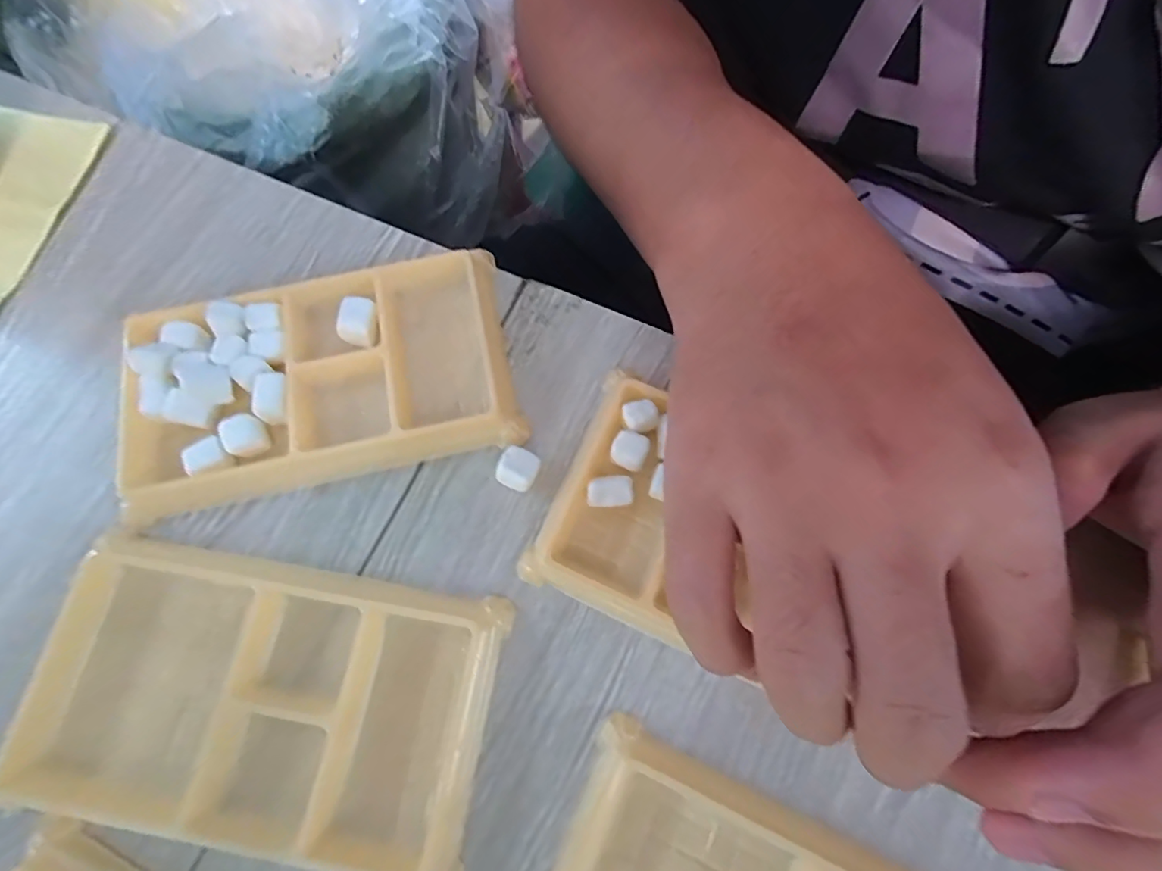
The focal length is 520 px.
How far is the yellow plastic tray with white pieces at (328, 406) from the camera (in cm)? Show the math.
Edges: (120, 429), (506, 345)
Real size ≈ 14.1 cm
Size in the image = sqrt((506 - 120)^2 + (429 - 345)^2) = 395 px
Distance from the camera = focal length * real size / size in the image = 520 * 14.1 / 395 = 18.6 cm
